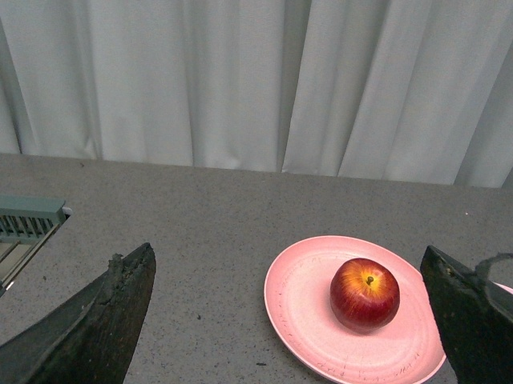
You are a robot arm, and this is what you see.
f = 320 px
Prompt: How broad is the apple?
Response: 78 millimetres

